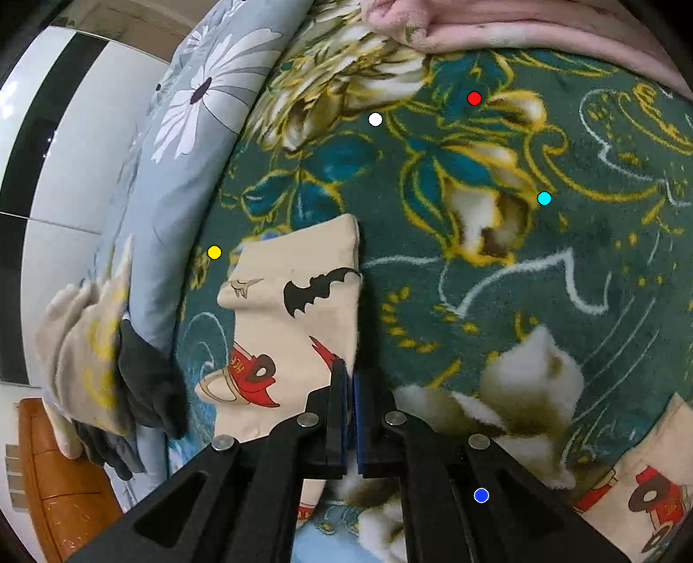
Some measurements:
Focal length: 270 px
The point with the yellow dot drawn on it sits 22.1 cm from the camera.
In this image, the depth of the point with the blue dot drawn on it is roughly 4.3 cm.
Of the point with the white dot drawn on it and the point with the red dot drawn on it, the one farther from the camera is the point with the white dot drawn on it.
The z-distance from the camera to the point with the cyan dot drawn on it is 8.9 cm.
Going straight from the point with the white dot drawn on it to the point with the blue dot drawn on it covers 18.1 cm.
